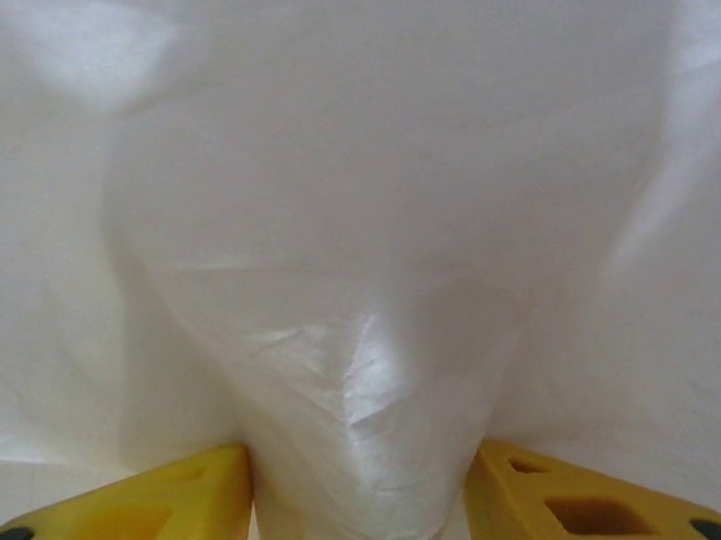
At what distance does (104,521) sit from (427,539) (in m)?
0.051

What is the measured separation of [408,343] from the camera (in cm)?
8.0

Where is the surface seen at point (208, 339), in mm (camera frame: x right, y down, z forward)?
(-23, 11, 77)

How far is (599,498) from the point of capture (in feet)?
0.229

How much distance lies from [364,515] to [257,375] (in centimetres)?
3.0

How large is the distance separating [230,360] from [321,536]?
0.122 ft

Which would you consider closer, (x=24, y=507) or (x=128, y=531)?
(x=128, y=531)

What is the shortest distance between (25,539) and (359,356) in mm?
49

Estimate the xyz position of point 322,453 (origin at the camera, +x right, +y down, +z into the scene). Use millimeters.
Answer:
(-6, 30, 83)

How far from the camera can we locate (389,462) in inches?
3.26

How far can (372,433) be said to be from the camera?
0.082 meters

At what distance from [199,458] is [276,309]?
0.029 m

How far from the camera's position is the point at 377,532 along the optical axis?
0.086 meters

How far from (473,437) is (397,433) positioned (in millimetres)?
13

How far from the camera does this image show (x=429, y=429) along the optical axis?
0.084 metres

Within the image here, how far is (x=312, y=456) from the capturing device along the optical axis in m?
0.083

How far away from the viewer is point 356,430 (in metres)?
0.081

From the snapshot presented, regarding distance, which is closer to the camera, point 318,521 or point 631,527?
point 631,527

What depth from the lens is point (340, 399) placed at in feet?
0.264

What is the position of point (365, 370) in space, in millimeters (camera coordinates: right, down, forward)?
(1, 16, 80)
